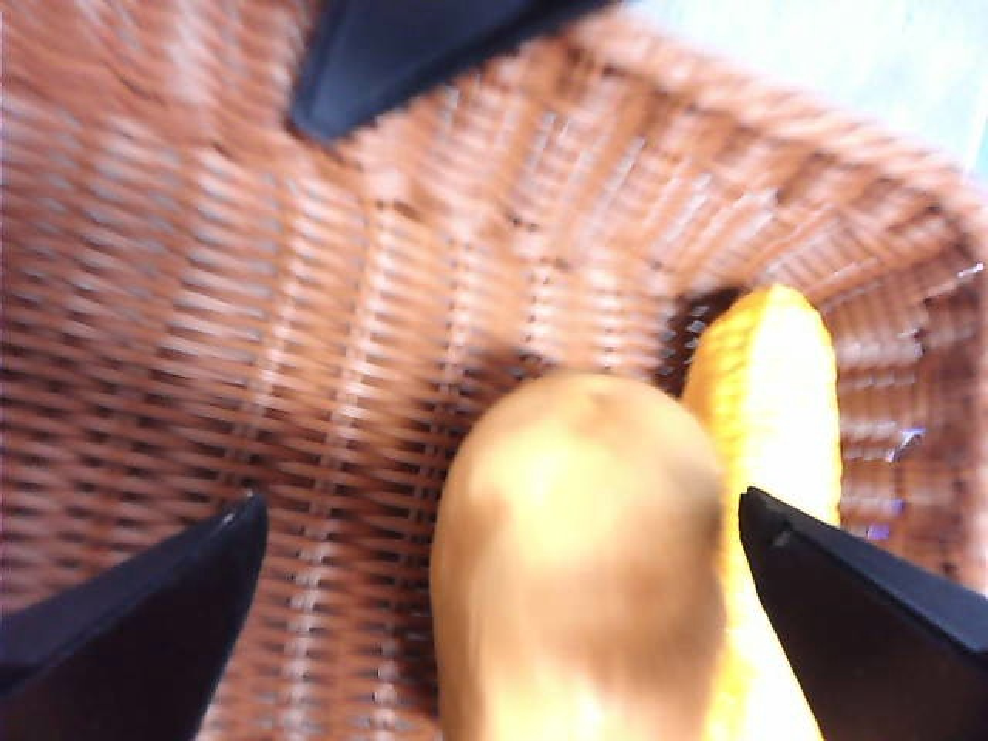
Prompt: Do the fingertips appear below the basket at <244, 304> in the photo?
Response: yes

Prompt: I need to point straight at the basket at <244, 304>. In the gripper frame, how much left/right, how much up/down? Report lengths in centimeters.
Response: left: 6.0 cm; up: 2.9 cm

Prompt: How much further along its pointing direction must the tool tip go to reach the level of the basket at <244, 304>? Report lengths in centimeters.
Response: approximately 4.3 cm

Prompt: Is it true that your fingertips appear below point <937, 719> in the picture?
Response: no

